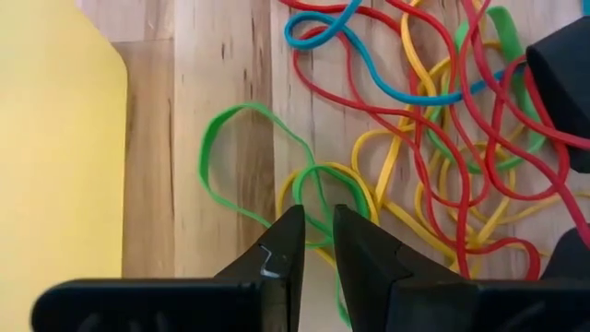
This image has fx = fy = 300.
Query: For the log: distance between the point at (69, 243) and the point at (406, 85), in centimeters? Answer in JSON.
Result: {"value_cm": 13.9}
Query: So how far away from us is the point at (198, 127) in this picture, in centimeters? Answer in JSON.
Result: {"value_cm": 13.1}
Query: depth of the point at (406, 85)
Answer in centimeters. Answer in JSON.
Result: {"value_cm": 12.9}
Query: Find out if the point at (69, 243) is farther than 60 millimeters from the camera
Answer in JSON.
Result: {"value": true}
